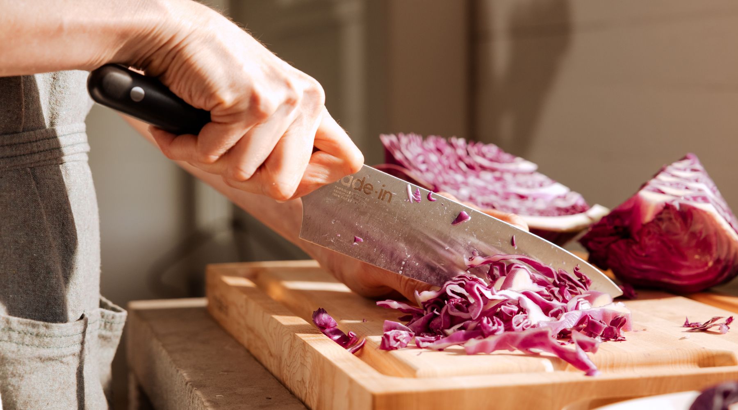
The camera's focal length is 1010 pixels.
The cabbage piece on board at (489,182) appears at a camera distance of 74.1 centimeters.
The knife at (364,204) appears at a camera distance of 55.4 centimeters.
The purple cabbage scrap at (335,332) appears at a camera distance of 53.4 centimeters.
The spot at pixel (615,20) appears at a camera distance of 83.5 centimeters.
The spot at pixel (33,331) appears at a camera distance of 50.4 centimeters.
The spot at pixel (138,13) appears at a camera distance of 43.8 centimeters.
